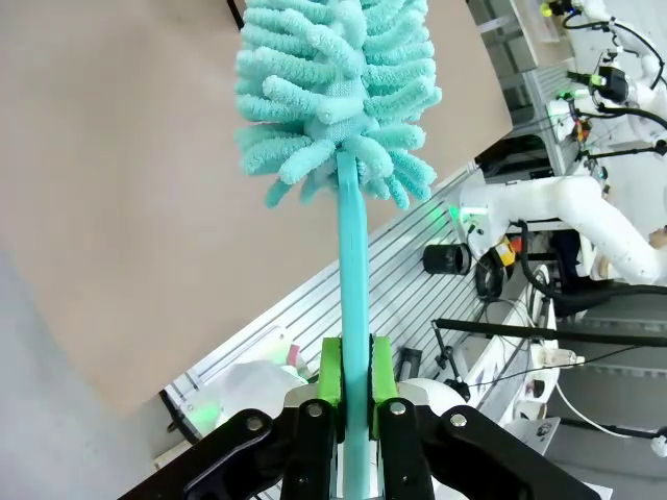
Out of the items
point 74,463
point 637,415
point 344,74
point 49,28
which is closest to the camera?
point 344,74

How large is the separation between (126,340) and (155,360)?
0.151 feet

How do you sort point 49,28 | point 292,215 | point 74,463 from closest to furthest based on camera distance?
1. point 49,28
2. point 292,215
3. point 74,463

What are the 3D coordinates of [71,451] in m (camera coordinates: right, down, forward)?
(-0.972, 0.725, 1.020)

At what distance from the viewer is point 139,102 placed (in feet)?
1.321

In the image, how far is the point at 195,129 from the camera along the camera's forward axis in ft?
1.484

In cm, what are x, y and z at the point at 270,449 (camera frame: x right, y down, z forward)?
(-1.8, 5.4, 9.6)

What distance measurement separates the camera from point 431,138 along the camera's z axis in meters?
0.760

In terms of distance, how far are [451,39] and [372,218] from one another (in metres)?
0.577

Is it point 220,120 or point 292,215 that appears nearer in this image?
point 220,120

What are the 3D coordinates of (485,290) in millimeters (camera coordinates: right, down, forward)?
(483, 111, 1145)

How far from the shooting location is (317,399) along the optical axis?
0.110 m

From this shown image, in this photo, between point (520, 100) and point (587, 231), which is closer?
point (587, 231)

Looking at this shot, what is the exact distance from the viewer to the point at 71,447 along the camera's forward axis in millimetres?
1022

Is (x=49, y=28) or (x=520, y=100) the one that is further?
(x=520, y=100)

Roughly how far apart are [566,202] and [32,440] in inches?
71.32

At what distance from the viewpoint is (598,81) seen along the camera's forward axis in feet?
2.242

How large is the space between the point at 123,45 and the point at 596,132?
2.871 metres

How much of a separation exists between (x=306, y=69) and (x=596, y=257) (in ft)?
8.249

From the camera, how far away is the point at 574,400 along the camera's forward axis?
2.429m

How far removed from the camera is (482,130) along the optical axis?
0.897m

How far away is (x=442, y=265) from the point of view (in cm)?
93.4

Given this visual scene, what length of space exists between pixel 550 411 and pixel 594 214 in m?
2.432
